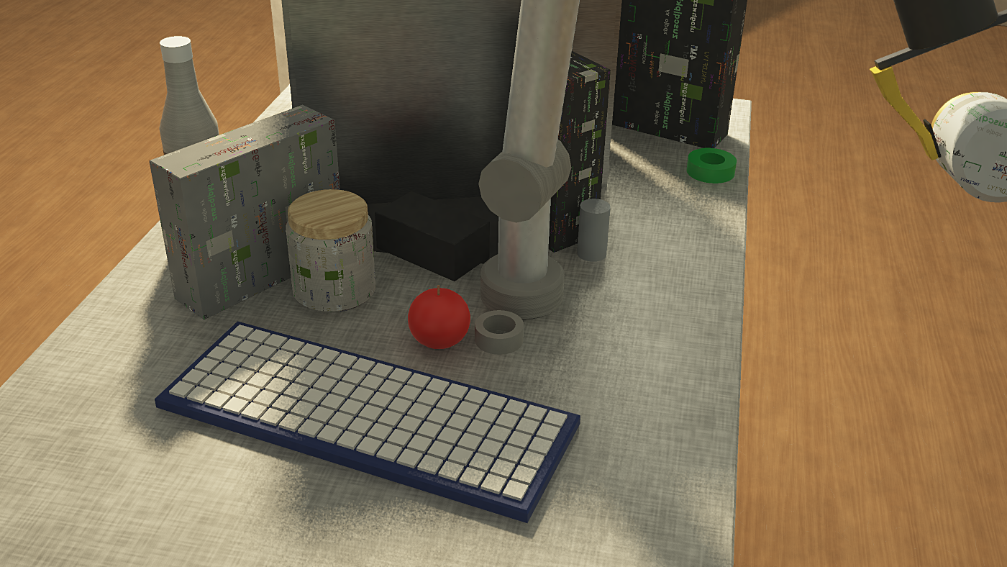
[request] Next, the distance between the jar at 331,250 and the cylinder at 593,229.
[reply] It's about 29 cm.
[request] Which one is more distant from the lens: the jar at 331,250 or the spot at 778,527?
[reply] The spot at 778,527 is further.
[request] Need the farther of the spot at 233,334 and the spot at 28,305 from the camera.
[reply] The spot at 28,305 lies farther out.
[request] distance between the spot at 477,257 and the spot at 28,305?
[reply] Approximately 149 cm.
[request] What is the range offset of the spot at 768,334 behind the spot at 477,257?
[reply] About 107 cm further away.
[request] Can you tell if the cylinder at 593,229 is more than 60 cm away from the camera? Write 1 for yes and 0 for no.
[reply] 1
